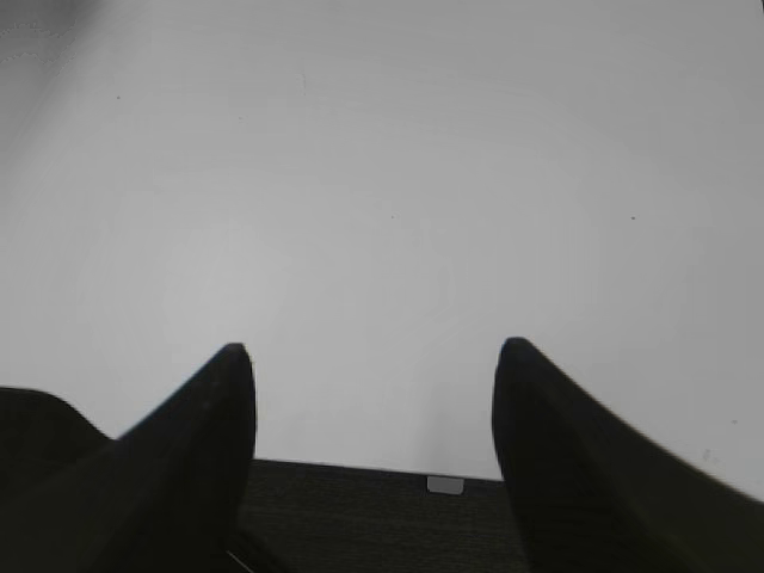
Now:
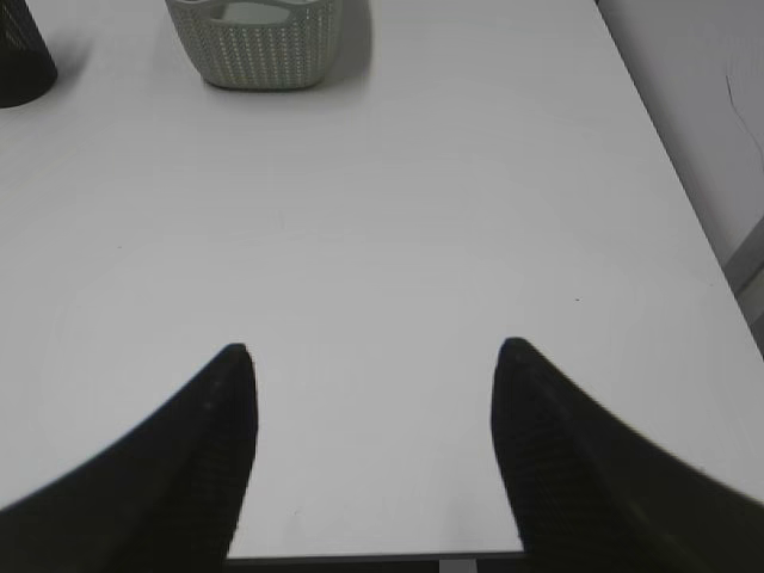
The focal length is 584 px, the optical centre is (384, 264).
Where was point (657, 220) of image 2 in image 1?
[741, 131]
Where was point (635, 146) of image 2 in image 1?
[734, 32]
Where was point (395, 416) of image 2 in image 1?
[412, 329]
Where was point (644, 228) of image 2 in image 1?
[724, 139]
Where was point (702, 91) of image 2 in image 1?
out of view
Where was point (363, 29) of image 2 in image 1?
out of view
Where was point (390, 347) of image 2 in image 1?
[414, 252]
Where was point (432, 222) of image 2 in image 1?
[479, 106]
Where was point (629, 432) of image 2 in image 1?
on the gripper
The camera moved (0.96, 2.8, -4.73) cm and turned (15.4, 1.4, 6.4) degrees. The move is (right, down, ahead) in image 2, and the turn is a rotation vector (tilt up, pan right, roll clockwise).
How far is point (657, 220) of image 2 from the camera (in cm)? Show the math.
In image 1: (741, 131)
Lens distortion: small
Corrected for the turn = (741, 131) rotated by (-15.4, -1.4, -6.4) degrees = (703, 254)
Disparity in x = 703 - 657 = 46 px
Pixels from centre = 703 - 384 = 319 px
Depth = (focal length · move right - pixels from centre · move ahead) / disparity = (584 · 0.96 - 319 · (-4.73)) / 46 = (560.64 - (-1508.87)) / 46 = 2069.51 / 46 = 45.0 cm
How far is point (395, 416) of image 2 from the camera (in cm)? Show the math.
In image 1: (412, 329)
Lens distortion: small
Corrected for the turn = (412, 329) rotated by (-15.4, -1.4, -6.4) degrees = (416, 493)
Disparity in y = 493 - 416 = 77 px
Pixels from centre = 493 - 264 = 229 px
Depth = (focal length · move down - pixels from centre · move ahead) / disparity = (584 · 2.8 - 229 · (-4.73)) / 77 = (1635.2 - (-1083.17)) / 77 = 2718.37 / 77 = 35.3 cm
